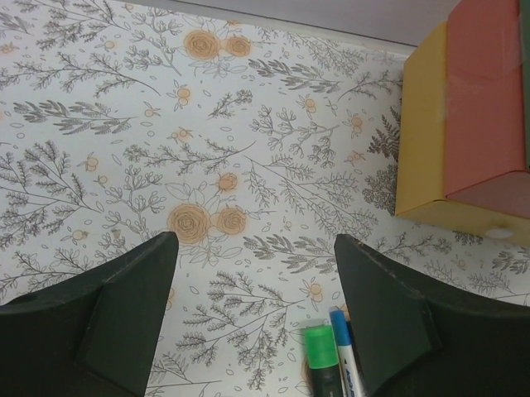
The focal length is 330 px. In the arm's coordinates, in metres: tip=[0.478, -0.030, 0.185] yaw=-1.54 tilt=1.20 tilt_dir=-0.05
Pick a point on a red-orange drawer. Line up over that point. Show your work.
Red-orange drawer: at (484, 91)
Going straight down, the gripper lands at: (222, 273)
Offset right in the picture: about 0.188 m
Offset up in the picture: about 0.133 m
Picture right, in the arm's axes = (cos(yaw), sin(yaw)) = (cos(-1.54), sin(-1.54)) = (0.031, -1.000)
Picture up, in the arm's axes = (-sin(yaw), cos(yaw)) = (1.000, 0.031)
Move = offset right * picture right + offset up * picture up = 0.188 * (0.031, -1.000) + 0.133 * (1.000, 0.031) = (0.139, -0.184) m
New position = tip + move = (0.478, -0.030) + (0.139, -0.184) = (0.617, -0.214) m
Length of the move = sqrt(0.139^2 + (-0.184)^2) = 0.231 m
Already lined up (within 0.02 m)? 0.231 >= 0.02, so no
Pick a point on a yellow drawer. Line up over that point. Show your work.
Yellow drawer: at (422, 132)
Going straight down, the gripper lands at: (222, 273)
Offset right in the picture: about 0.188 m
Offset up in the picture: about 0.137 m
Picture right, in the arm's axes = (cos(yaw), sin(yaw)) = (cos(-1.54), sin(-1.54)) = (0.031, -1.000)
Picture up, in the arm's axes = (-sin(yaw), cos(yaw)) = (1.000, 0.031)
Move = offset right * picture right + offset up * picture up = 0.188 * (0.031, -1.000) + 0.137 * (1.000, 0.031) = (0.143, -0.184) m
New position = tip + move = (0.478, -0.030) + (0.143, -0.184) = (0.621, -0.214) m
Length of the move = sqrt(0.143^2 + (-0.184)^2) = 0.233 m
Already lined up (within 0.02 m)? 0.233 >= 0.02, so no
